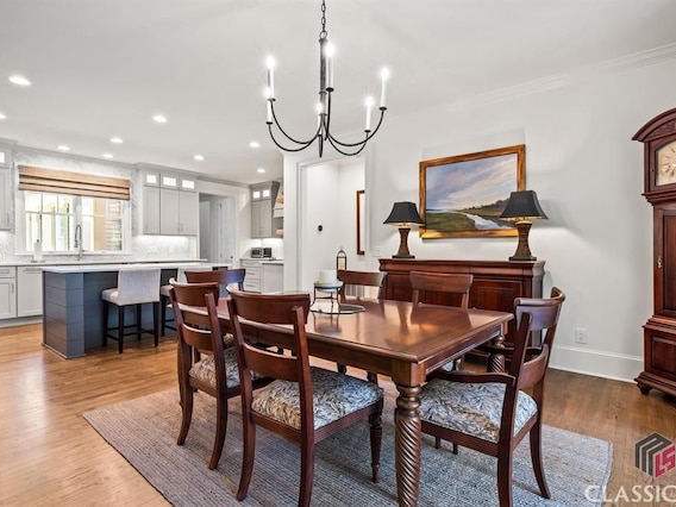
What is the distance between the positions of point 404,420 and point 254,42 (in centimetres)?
271

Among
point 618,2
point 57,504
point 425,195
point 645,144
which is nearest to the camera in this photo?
point 57,504

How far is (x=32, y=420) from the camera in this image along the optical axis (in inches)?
98.2

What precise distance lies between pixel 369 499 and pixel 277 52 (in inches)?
116

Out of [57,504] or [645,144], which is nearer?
[57,504]

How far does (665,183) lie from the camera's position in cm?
263

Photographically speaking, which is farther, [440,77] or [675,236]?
[440,77]

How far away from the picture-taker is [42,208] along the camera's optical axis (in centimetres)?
620

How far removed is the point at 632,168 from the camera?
9.93ft

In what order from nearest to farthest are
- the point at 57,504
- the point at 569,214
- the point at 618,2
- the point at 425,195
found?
1. the point at 57,504
2. the point at 618,2
3. the point at 569,214
4. the point at 425,195

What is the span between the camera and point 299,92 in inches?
149

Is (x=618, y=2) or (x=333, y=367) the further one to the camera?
(x=333, y=367)

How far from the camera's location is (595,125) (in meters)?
3.19

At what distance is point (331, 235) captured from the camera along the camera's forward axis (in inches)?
243

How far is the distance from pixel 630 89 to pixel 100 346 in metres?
5.51

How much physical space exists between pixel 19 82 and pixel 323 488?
4221 mm

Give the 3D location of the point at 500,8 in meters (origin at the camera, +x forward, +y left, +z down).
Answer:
(2.42, -1.01, -1.52)

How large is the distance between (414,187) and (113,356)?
11.6 feet

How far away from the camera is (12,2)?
2.44 m

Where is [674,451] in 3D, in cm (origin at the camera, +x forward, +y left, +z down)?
(198, -174, 102)

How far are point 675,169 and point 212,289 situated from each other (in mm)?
3037

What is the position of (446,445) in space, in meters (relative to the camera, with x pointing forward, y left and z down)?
(2.09, -0.58, 1.03)

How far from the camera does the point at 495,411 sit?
4.82 feet
